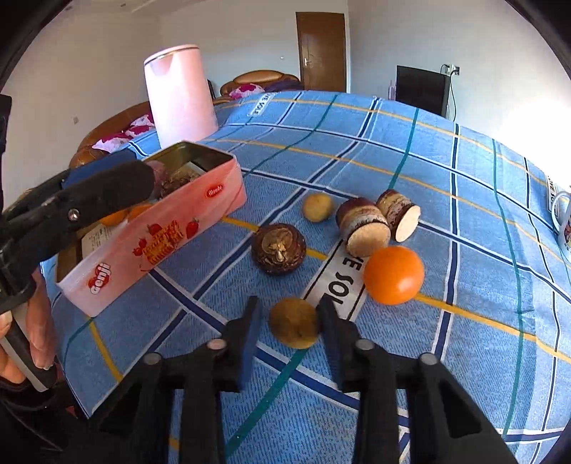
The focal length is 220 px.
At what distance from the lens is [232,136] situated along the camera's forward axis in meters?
0.36

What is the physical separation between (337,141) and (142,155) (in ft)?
1.34

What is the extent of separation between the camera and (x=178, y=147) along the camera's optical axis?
25.3 centimetres

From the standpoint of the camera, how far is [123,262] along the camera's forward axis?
0.447 feet

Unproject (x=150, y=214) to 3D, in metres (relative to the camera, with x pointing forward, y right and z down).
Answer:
(0.140, -0.103, -0.023)

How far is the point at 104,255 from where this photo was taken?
0.12m

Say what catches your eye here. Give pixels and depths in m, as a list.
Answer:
- cloth [464, 214]: 0.177 m
- dark round fruit [278, 248]: 0.135 m
- small brown fruit [294, 323]: 0.102 m
- tin [157, 228]: 0.150 m

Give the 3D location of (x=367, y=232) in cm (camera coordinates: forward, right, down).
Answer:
(13.6, 5.2, -0.9)

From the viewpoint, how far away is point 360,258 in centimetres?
15.2

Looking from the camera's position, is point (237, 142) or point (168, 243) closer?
point (168, 243)

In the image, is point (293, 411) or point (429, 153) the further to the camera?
point (429, 153)

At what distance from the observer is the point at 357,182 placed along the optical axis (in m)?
0.22

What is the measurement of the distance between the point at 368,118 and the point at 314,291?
319 millimetres

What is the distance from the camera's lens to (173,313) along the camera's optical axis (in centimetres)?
12.9

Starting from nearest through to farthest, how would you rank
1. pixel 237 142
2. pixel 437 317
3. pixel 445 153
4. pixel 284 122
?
pixel 437 317
pixel 445 153
pixel 237 142
pixel 284 122

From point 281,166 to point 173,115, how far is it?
0.900 ft

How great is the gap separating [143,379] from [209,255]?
11.9cm

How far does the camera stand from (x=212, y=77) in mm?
3000
